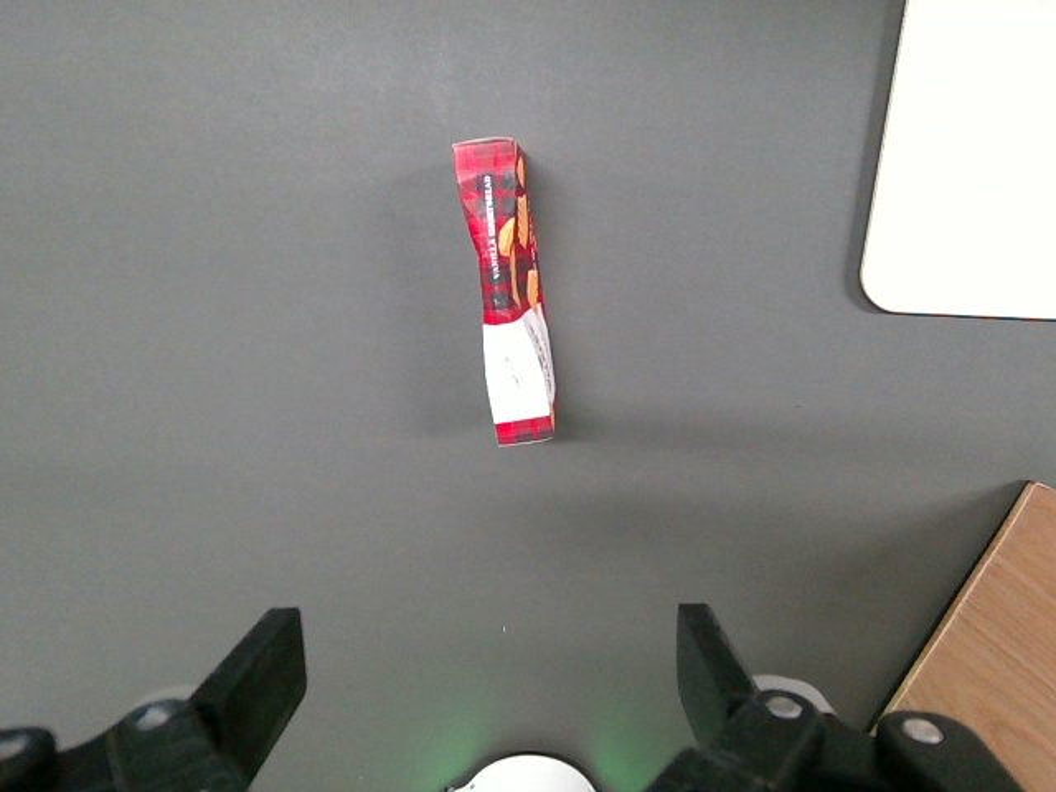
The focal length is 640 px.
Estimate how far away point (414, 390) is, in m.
0.567
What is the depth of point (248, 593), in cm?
62.5
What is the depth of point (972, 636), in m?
0.551
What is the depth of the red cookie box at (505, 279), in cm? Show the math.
True span: about 21.6 cm
Endpoints: (486, 139), (529, 443)
Span in pixels = sqrt((529 - 486)^2 + (443 - 139)^2) = 307 px
Depth = focal length * true span / span in pixels = 640 * 21.6 / 307 = 45.0 cm
